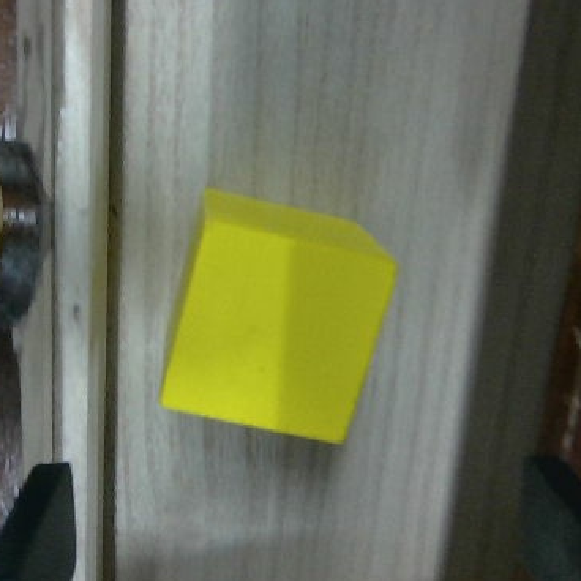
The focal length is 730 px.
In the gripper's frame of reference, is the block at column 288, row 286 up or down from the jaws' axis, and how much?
up: 0.038 m
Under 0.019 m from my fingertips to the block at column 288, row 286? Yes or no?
no
